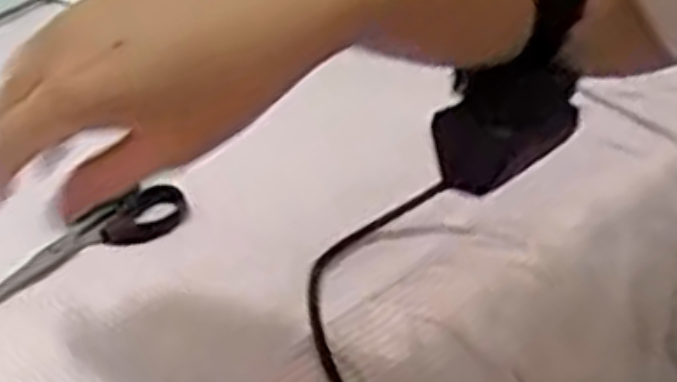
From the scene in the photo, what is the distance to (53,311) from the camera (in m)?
0.445

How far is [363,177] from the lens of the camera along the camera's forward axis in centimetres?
52.5

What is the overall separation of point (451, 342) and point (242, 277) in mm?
101

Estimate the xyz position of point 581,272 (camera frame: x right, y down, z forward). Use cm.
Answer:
(12.5, 4.2, 58.1)

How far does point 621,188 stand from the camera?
64.9 cm

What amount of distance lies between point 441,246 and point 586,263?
0.299 feet

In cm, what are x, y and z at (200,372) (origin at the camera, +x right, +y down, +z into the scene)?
(-5.7, 7.5, 43.5)

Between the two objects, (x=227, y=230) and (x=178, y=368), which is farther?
(x=227, y=230)

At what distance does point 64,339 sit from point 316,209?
144 mm

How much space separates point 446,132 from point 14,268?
7.92 inches

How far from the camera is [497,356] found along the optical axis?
0.528 m

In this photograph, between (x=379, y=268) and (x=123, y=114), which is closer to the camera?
(x=123, y=114)

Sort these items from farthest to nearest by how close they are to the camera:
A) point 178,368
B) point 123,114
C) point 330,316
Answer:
point 330,316 → point 178,368 → point 123,114

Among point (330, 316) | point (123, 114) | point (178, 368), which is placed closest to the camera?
point (123, 114)

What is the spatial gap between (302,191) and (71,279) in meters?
0.121

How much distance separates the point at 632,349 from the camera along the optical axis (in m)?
0.651

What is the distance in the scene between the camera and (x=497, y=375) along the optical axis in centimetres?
52.8

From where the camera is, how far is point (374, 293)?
0.501 metres

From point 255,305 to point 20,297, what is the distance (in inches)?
4.15

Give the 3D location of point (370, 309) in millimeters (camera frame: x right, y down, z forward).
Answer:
(14, 54, 496)

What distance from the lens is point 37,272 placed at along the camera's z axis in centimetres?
46.1

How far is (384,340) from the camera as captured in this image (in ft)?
1.597
